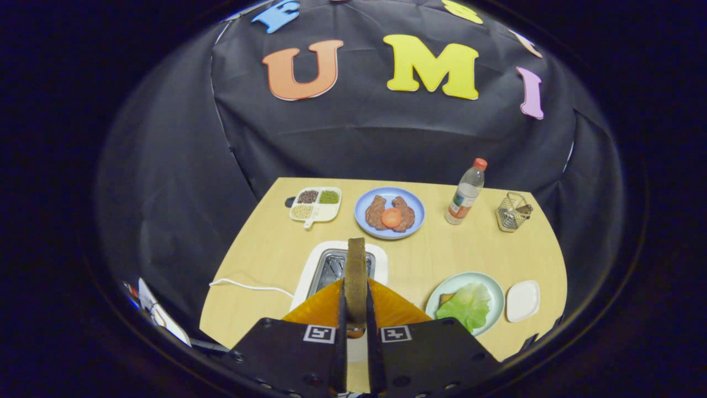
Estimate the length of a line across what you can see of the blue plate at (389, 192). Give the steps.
Actual size ≈ 20.8 cm
Opposite edges: (355, 213), (425, 213)
Size in the image = 425 − 355 = 70 px
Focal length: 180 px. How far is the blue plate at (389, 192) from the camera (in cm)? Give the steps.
Depth = focal length × actual size / size in the image = 180 × 20.8 / 70 = 53.5 cm
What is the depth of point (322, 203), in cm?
55.4
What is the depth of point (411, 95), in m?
0.516
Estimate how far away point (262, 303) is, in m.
0.310
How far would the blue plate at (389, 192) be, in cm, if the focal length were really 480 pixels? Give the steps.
Depth = focal length × actual size / size in the image = 480 × 20.8 / 70 = 142.6 cm
